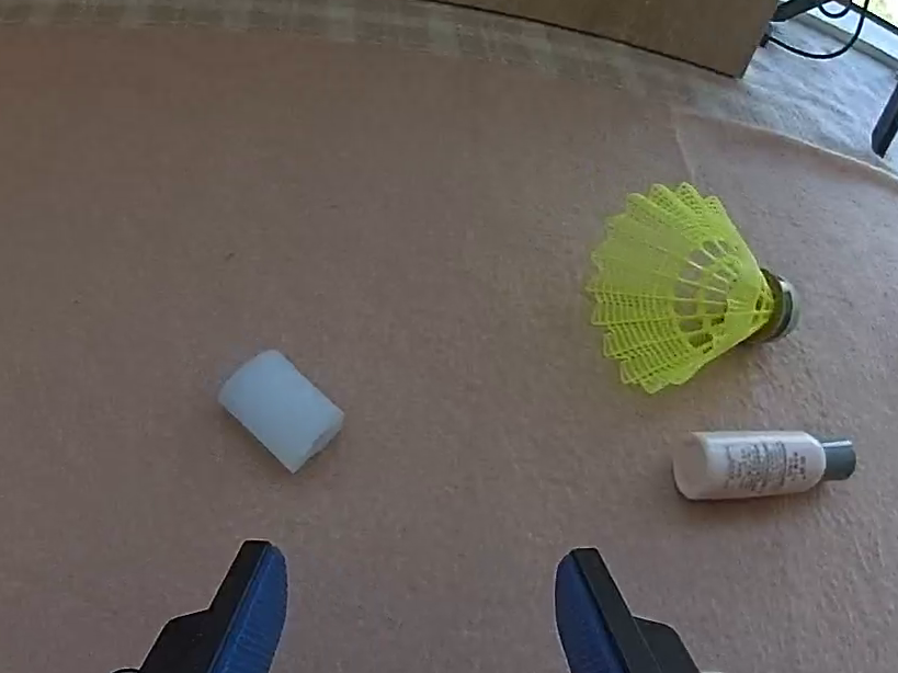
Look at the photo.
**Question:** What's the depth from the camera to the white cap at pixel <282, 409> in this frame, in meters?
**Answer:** About 0.172 m.

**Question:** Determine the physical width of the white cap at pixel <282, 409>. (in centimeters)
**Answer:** About 2.1 cm.

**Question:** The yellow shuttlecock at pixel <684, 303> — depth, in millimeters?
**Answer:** About 187 mm.

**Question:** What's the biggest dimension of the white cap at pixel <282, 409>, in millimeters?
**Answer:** About 31 mm.

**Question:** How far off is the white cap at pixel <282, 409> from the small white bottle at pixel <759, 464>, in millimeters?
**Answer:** About 141 mm.

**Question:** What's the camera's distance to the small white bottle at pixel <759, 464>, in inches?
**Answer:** About 7.4 in.

